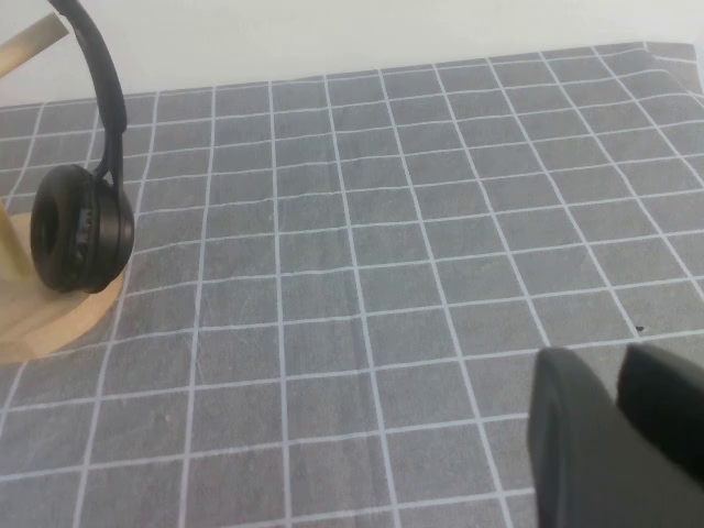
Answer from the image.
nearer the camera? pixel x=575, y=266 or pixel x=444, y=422 pixel x=444, y=422
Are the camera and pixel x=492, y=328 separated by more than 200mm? yes
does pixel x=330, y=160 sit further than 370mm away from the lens yes
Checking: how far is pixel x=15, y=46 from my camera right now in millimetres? 341mm
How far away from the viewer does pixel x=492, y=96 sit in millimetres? 562mm
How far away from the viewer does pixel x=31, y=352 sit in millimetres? 378mm
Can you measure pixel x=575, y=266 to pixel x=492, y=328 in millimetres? 75mm
